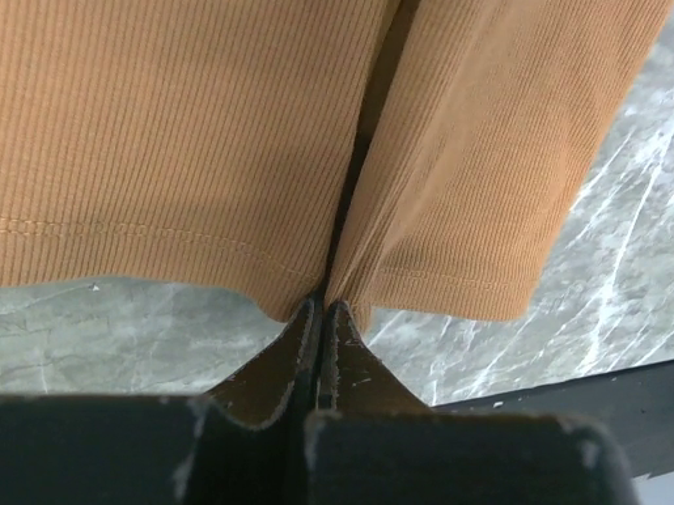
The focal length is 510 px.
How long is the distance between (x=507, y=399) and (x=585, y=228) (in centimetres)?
9.9

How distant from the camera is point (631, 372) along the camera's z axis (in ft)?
0.932

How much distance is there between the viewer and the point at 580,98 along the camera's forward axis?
0.159 metres

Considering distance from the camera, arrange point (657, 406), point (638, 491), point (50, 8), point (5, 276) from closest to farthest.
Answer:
point (50, 8), point (5, 276), point (657, 406), point (638, 491)

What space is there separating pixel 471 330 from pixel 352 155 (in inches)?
4.30

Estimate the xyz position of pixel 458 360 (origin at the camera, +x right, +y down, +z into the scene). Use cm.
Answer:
(5.3, 4.7, 22.3)

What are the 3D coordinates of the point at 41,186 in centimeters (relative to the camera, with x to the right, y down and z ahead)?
(-7.0, -1.6, 12.3)

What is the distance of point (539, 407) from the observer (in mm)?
267

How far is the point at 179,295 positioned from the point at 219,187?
41mm

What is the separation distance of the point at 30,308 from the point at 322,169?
0.090m

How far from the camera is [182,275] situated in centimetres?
14.5

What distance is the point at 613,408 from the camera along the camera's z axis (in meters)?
0.297

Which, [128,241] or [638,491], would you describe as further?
[638,491]

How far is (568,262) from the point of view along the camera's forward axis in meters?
0.211

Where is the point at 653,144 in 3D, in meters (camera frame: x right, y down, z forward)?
(0.120, -0.041, 0.190)

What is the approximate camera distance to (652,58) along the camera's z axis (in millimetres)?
167

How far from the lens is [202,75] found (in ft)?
0.397

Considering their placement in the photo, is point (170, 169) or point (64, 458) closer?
point (64, 458)

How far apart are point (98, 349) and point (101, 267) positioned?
0.035 m

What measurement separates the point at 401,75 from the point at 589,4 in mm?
64

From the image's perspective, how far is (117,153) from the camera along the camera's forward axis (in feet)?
0.409

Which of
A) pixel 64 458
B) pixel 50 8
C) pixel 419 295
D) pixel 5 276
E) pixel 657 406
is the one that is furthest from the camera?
pixel 657 406
